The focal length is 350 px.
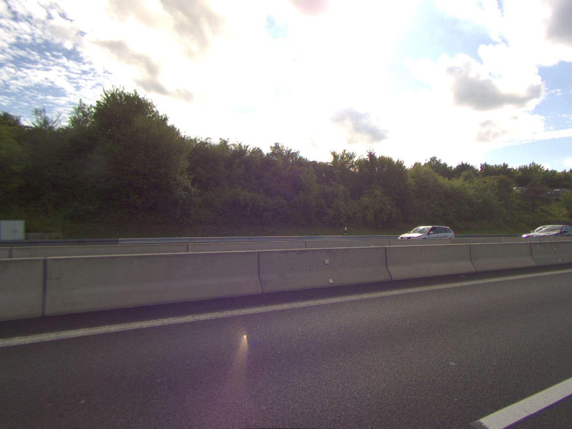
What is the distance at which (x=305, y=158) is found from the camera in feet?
127

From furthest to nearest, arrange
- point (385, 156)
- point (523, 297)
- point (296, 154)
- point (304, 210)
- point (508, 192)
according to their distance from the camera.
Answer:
1. point (508, 192)
2. point (385, 156)
3. point (296, 154)
4. point (304, 210)
5. point (523, 297)

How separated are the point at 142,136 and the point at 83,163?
6314 millimetres

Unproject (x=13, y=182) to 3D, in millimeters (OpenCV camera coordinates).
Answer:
(-16420, -1855, 21075)

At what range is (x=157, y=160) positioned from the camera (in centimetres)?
2608

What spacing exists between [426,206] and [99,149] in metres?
35.8

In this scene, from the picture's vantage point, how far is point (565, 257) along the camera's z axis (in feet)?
44.1

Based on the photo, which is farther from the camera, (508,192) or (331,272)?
(508,192)

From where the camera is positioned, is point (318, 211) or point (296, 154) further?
point (296, 154)

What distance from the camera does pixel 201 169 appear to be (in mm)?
30891

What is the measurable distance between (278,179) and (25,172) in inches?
804

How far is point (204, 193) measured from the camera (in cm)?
2969

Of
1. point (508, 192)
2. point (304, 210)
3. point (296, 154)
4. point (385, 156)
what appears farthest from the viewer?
point (508, 192)

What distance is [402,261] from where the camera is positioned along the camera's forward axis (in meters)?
9.06

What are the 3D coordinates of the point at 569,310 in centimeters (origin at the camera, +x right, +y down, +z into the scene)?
(482, 156, 601)

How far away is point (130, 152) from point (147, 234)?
5646 millimetres

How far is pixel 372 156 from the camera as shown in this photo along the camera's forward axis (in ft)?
131

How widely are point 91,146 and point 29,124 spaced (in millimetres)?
4613

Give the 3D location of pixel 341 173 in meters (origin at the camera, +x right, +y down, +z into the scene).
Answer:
(6.25, -4.44, 39.82)

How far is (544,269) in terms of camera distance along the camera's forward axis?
1089cm

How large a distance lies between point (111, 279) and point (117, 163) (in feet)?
71.9

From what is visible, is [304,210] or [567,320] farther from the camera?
[304,210]

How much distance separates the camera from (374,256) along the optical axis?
858cm
